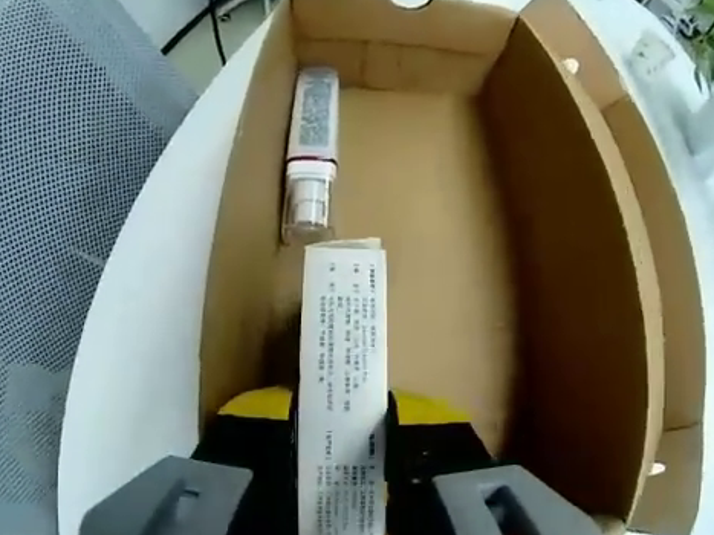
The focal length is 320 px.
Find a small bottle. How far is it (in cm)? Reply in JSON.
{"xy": [314, 136], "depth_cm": 17.6}
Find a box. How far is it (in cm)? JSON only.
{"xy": [483, 167], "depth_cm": 20.5}
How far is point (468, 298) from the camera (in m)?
0.172
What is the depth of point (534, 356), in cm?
15.3
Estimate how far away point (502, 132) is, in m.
0.196
